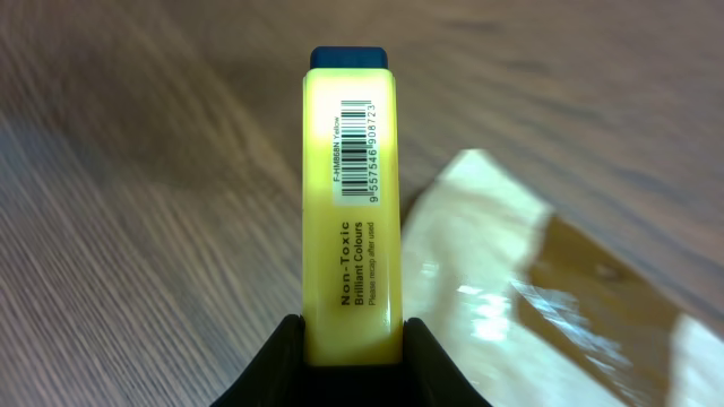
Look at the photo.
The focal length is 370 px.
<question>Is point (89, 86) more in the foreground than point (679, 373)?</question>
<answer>no</answer>
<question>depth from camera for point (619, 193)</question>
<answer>Approximately 0.160m.</answer>
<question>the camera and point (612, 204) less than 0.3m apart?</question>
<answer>yes</answer>
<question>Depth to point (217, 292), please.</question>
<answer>It's roughly 0.160m from the lens.</answer>
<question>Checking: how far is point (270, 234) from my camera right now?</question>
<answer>Roughly 0.163m.</answer>
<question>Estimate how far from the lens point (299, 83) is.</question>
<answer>0.177m from the camera.</answer>
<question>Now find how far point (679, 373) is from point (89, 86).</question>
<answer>My estimate is 0.291m.</answer>
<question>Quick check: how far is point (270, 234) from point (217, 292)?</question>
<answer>Best guess: 0.034m.</answer>
